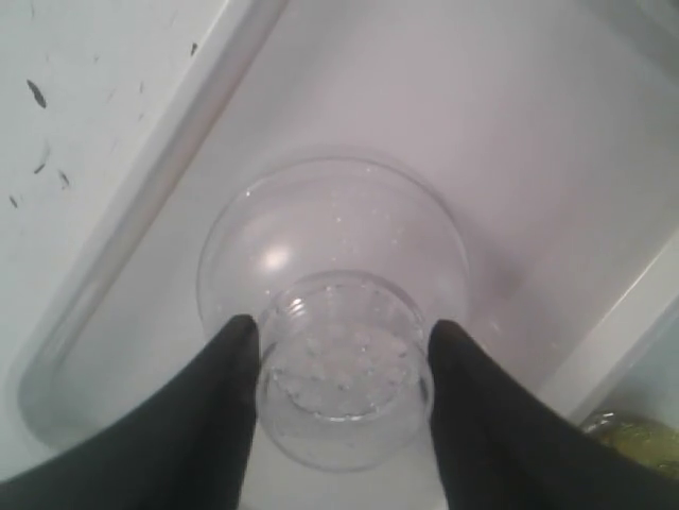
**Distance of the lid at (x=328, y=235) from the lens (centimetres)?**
approx. 15.9 centimetres

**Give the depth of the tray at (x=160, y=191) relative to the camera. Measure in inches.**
approx. 6.4 inches

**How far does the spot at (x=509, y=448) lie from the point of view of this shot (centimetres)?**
approx. 7.1 centimetres

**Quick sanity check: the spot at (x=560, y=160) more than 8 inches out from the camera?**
no

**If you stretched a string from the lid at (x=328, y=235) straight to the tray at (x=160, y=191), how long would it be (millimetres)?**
approx. 54 millimetres

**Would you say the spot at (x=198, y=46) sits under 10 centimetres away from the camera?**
no

